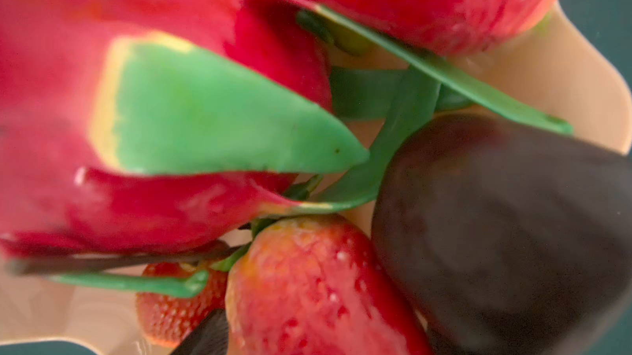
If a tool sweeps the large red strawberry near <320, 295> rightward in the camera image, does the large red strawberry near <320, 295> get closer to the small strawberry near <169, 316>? No.
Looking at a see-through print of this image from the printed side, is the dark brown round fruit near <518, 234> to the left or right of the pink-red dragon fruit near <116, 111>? Right.
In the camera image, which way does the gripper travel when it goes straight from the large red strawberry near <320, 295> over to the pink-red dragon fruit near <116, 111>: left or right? Left.
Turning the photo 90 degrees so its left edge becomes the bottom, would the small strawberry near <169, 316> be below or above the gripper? Below.
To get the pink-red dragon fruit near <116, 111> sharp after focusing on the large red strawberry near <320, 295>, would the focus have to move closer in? Yes.
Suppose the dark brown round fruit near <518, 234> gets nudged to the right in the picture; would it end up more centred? No.
